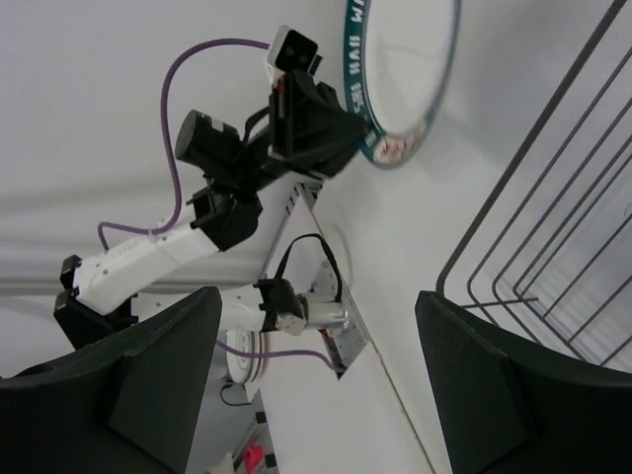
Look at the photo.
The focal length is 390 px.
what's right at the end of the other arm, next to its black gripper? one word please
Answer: plate
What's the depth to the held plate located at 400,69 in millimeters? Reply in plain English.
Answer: The held plate located at 400,69 appears at a camera distance of 278 mm.
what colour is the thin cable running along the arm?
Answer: purple
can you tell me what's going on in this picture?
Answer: a white and black robot arm is holding a plate with a patterned rim over a white surface, next to a wire rack, with dark gripper fingers in the foreground.
